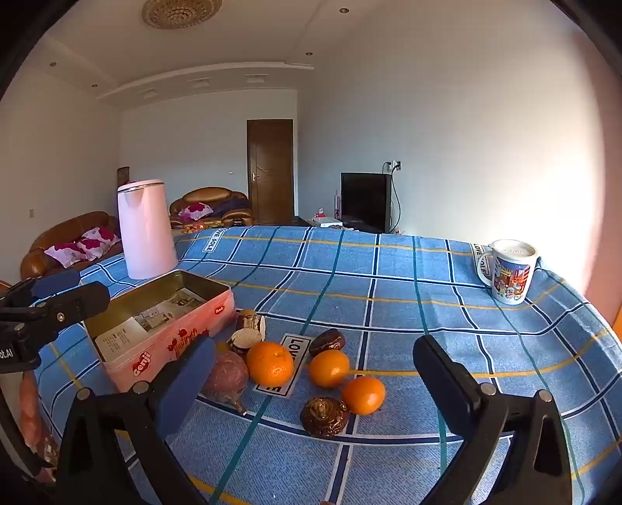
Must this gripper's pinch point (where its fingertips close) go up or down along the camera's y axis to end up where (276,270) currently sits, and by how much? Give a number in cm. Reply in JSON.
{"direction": "up", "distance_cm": 3.1}

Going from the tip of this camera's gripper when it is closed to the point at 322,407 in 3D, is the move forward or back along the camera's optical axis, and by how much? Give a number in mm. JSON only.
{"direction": "forward", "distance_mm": 33}

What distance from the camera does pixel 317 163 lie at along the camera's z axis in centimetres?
328.2

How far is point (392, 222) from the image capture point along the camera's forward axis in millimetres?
1767

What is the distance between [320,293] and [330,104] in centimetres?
300.3

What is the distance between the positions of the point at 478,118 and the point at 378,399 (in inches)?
55.09

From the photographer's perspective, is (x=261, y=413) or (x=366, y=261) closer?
(x=261, y=413)

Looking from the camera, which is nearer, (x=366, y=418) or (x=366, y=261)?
(x=366, y=418)

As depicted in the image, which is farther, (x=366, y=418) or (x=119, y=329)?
(x=119, y=329)

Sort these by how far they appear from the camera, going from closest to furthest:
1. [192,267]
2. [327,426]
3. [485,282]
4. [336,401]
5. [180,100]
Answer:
[327,426] → [336,401] → [485,282] → [192,267] → [180,100]

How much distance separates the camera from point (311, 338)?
10.98 inches

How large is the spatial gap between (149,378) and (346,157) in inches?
102.69

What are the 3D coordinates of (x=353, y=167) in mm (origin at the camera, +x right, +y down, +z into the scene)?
(404, -1033, 2299)

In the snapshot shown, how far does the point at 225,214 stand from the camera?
10.674 ft

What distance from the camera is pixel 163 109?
3010mm

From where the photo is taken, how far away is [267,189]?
4329 millimetres

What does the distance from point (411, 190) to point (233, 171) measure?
3458 millimetres

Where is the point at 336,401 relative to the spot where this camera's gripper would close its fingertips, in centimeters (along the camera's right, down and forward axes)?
(1.7, 7.2, 4.2)

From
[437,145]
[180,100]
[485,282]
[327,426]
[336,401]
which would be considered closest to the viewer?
[327,426]

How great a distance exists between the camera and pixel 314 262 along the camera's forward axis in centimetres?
47.3

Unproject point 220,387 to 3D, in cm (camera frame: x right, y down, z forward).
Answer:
(-7.7, 9.9, 16.7)

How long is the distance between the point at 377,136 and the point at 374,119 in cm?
17.7

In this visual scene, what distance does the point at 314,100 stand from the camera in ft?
9.78

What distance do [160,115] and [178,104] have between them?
39.4 centimetres

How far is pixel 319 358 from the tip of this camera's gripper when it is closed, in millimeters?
95

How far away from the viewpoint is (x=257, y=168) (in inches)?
162.18

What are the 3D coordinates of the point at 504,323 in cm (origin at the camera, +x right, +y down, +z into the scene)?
(28.6, 8.4, 26.9)
